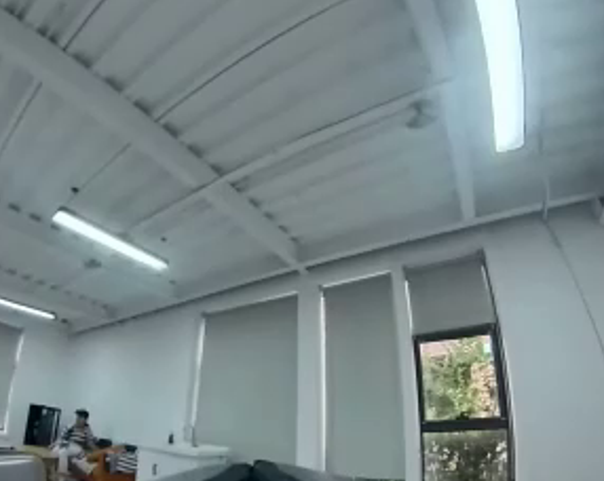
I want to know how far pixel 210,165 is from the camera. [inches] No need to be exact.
103 inches
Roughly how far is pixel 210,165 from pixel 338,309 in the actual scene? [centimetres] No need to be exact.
208 centimetres
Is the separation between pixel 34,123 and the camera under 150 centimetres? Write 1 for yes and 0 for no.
0
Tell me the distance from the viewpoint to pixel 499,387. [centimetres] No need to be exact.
252 centimetres
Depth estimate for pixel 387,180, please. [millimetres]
2858 millimetres
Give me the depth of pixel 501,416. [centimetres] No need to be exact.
239 centimetres
